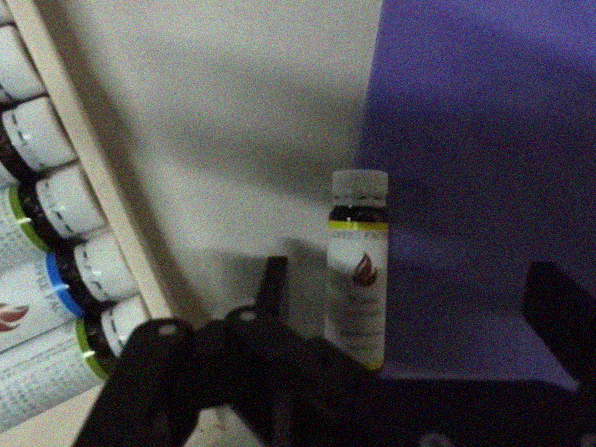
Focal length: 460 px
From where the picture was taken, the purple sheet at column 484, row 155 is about 20.5cm away.
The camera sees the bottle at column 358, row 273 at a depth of 17.2cm.
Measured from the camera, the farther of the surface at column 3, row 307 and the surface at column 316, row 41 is the surface at column 316, row 41.
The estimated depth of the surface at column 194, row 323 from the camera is 18.2cm.
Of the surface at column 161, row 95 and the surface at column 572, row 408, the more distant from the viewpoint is the surface at column 161, row 95.
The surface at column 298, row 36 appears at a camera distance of 18.7cm.
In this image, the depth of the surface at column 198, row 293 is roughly 18.2cm.
